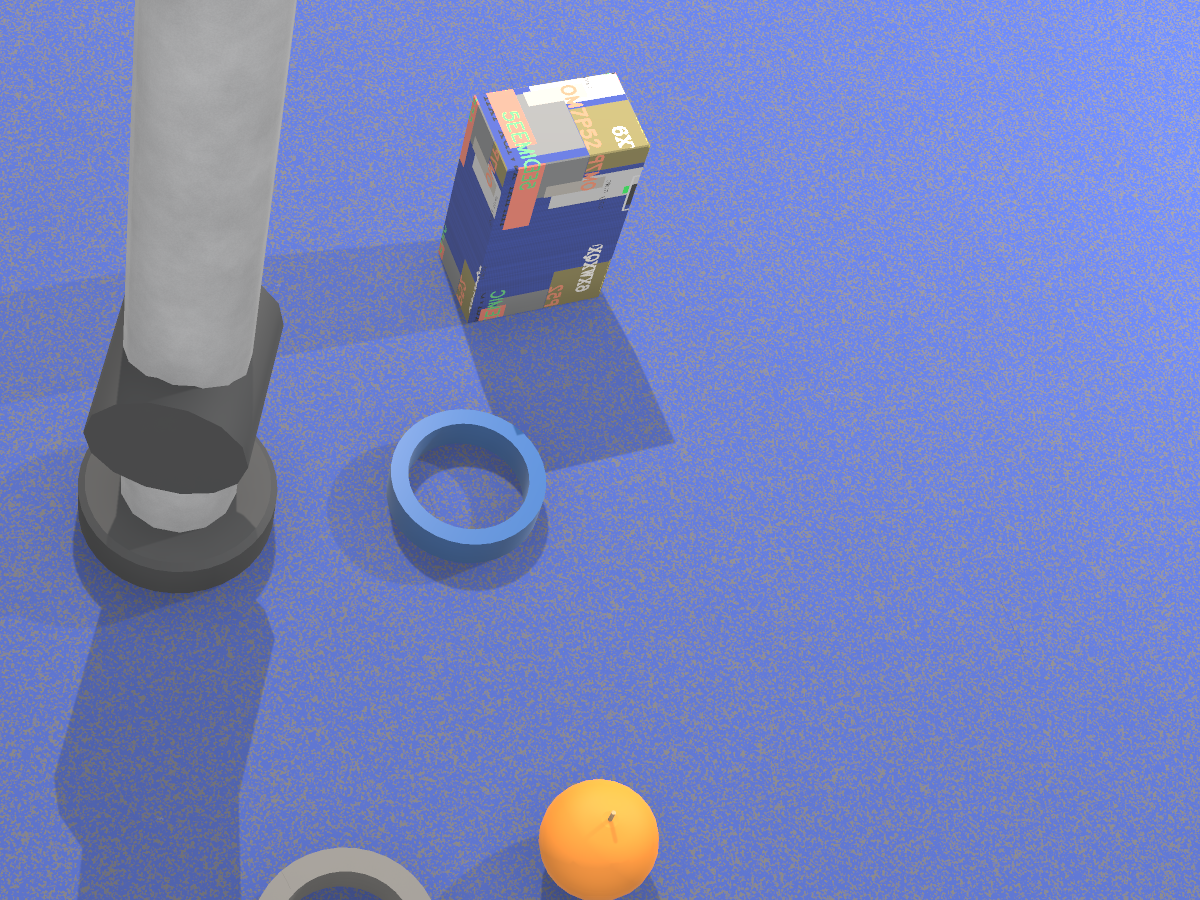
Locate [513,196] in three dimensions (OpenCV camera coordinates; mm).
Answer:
(-53, -155, 1315)

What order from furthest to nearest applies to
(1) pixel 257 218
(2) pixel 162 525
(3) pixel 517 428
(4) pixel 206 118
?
(3) pixel 517 428
(2) pixel 162 525
(1) pixel 257 218
(4) pixel 206 118

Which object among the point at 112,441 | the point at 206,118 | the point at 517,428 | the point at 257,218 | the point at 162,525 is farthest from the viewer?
the point at 517,428

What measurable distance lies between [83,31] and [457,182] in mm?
310

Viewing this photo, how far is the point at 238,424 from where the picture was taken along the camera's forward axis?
114.7cm

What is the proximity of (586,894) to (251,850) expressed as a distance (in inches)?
7.47

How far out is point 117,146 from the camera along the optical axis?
144.3 cm

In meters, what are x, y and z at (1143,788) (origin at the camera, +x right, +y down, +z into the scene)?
(0.339, 0.211, 1.344)

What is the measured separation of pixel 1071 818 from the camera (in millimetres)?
1323

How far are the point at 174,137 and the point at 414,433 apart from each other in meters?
0.41

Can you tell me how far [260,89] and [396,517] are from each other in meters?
0.43

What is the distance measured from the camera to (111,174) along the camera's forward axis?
1.43 meters

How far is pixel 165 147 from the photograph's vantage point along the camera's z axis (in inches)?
38.28

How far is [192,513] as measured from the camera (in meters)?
1.25

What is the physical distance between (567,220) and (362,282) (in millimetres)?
155

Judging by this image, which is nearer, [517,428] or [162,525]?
[162,525]

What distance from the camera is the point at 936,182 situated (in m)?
1.57

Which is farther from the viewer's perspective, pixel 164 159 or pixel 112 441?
pixel 112 441

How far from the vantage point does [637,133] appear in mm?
1325

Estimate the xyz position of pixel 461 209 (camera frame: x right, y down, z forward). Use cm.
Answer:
(-8.9, -15.5, 138.5)

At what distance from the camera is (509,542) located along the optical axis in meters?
1.33

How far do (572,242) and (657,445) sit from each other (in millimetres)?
143
